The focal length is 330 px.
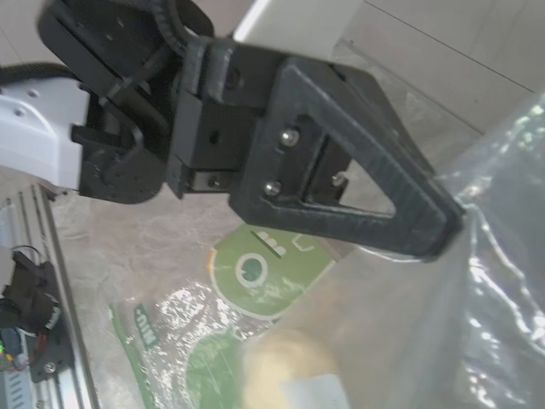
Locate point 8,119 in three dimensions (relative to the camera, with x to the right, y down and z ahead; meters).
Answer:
(-0.169, -0.053, 0.187)

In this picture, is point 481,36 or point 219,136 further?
point 481,36

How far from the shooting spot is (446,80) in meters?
0.69

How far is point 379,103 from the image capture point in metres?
0.14

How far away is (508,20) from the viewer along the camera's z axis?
58.1 cm

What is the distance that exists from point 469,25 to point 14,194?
88.3 centimetres

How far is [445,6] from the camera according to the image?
0.64 meters

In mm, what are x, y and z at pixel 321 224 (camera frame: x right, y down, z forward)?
(18, 8, 142)

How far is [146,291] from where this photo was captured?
507mm

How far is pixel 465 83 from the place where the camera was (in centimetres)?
66.2

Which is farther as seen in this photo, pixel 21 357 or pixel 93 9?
pixel 21 357

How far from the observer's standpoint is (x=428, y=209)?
116mm

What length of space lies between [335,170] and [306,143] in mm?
17

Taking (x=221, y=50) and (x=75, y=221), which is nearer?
(x=221, y=50)

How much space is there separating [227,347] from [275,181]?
37.3 cm

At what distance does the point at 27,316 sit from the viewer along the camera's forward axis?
41.2 cm

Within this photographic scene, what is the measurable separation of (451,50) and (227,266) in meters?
0.50

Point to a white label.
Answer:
(317, 393)
